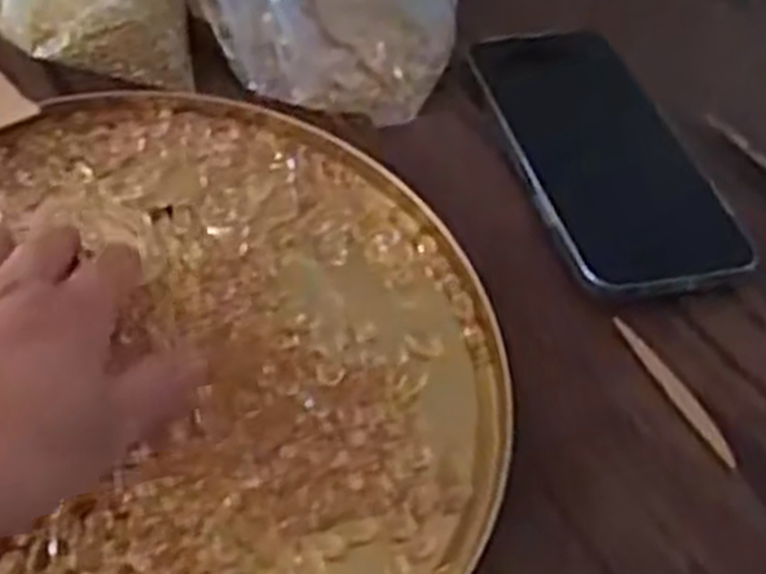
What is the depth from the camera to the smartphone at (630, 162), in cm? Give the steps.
Edges: (506, 36), (687, 291)
Real size across the line of sight ~ 14.1 cm
Size in the image = sqrt((687 - 506)**2 + (291 - 36)**2) = 313 px
Focal length ~ 1030 px
Depth = focal length * real size / size in the image = 1030 * 14.1 / 313 = 46.4 cm
